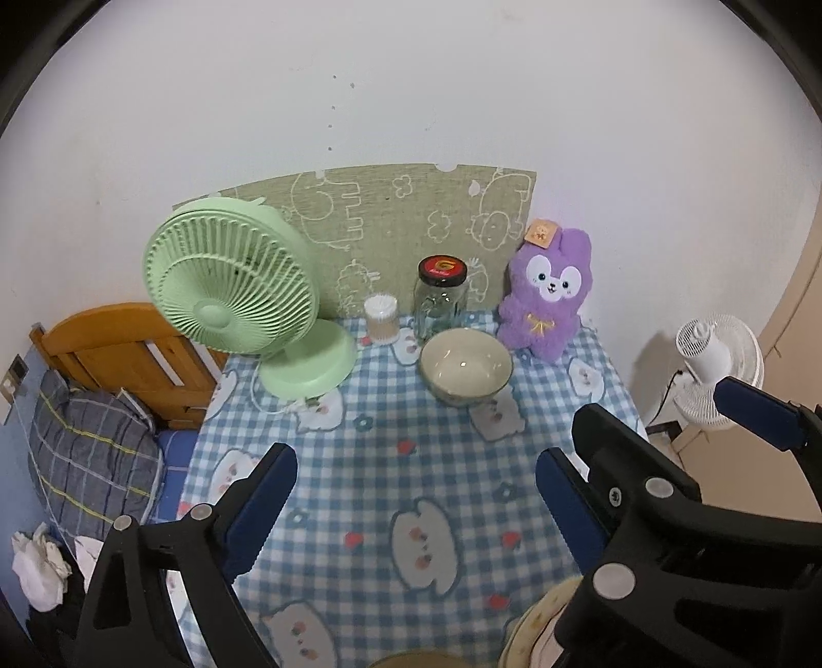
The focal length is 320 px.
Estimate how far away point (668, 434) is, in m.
1.129
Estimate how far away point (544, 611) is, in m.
0.222
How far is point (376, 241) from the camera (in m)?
0.475
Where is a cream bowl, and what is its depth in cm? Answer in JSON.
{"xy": [466, 366], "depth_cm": 46.0}
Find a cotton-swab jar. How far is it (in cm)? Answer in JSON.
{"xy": [381, 319], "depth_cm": 49.0}
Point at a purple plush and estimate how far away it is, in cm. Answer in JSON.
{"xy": [547, 298], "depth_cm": 44.5}
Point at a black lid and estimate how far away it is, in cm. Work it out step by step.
Position in the image: (443, 272)
Edge pixels: (418, 271), (467, 271)
Apparent size = 467 - 418 = 49 px
Real size ~ 7.0 cm
Distance = focal length * real size / apparent size = 320 * 7.0 / 49 = 45.7 cm
